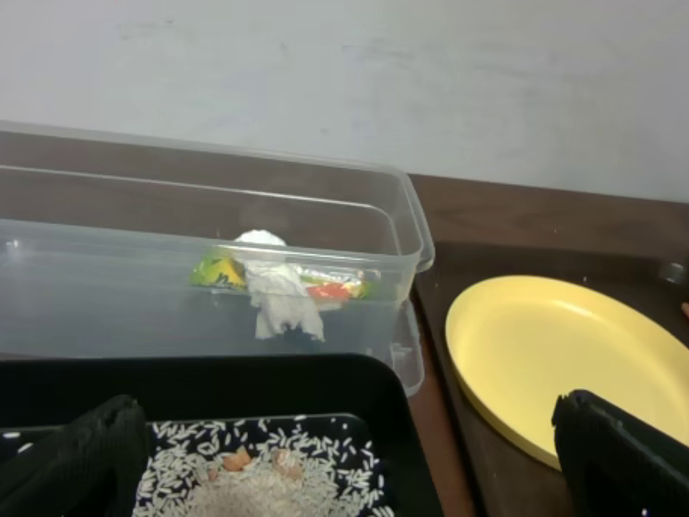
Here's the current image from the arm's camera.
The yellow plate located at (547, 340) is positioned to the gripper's right.
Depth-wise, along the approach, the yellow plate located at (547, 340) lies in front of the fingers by 229 mm.
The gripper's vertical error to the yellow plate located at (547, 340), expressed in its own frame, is 154 mm down.
